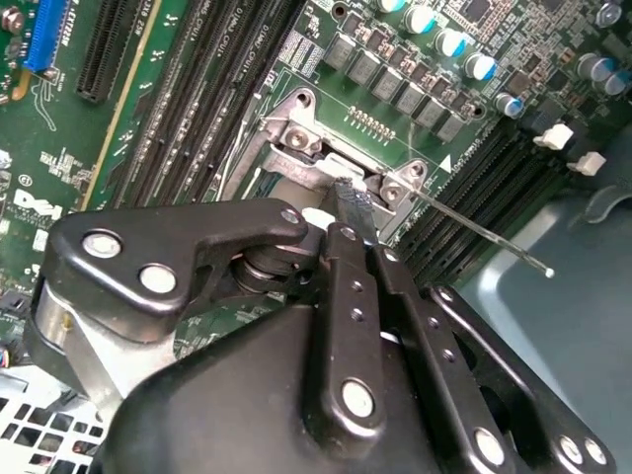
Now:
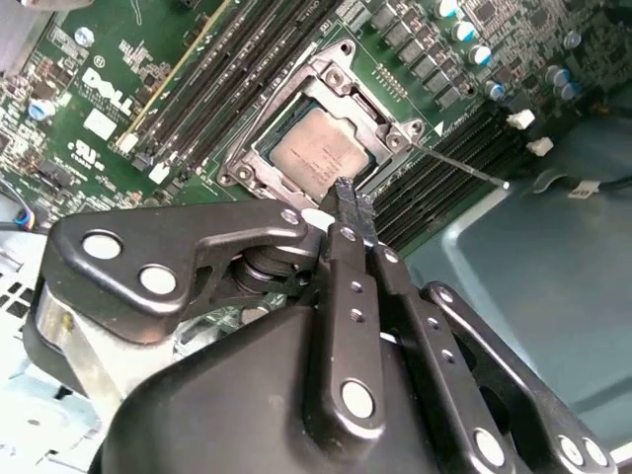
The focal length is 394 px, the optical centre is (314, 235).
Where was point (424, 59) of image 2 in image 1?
[406, 90]
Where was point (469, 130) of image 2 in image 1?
[486, 160]
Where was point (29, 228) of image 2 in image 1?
[5, 366]
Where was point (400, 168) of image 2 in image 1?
[407, 219]
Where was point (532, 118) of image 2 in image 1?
[569, 133]
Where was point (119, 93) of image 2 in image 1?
[59, 207]
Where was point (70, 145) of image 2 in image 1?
[27, 270]
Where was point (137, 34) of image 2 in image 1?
[56, 141]
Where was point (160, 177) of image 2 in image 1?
hidden
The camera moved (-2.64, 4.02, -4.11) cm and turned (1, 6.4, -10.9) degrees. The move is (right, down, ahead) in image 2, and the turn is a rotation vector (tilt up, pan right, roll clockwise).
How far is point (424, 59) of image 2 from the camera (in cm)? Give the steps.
Match in image 1: (406, 90)
Lens distortion: small
Without the rotation = (406, 90) rotated by (-1, -6.4, 10.9) degrees = (385, 116)
Disparity in y = 116 − 59 = 57 px
Pixels from centre = 116 − 235 = -119 px
Depth = (focal length × move down − pixels from centre × move ahead) / disparity = (394 × 4.02 − (-119) × (-4.11)) / 57 = (1583.88 − 489.09) / 57 = 1094.79 / 57 = 19.2 cm
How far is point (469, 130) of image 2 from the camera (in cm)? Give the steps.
Match in image 1: (486, 160)
Lens distortion: small
Without the rotation = (486, 160) rotated by (-1, -6.4, 10.9) degrees = (445, 198)
Disparity in y = 198 − 130 = 68 px
Pixels from centre = 198 − 235 = -37 px
Depth = (focal length × move down − pixels from centre × move ahead) / disparity = (394 × 4.02 − (-37) × (-4.11)) / 68 = (1583.88 − 152.07) / 68 = 1431.81 / 68 = 21.1 cm
